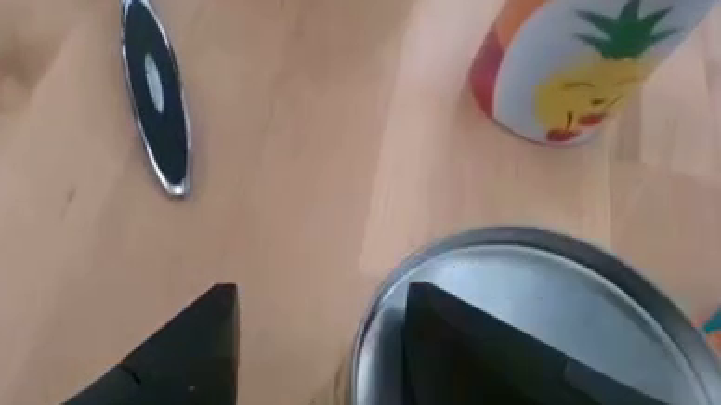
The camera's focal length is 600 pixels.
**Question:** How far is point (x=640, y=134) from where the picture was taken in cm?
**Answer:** roughly 27.9 cm

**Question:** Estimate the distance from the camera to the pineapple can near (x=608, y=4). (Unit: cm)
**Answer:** roughly 20.5 cm

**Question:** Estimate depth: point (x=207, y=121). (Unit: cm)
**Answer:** roughly 23.8 cm

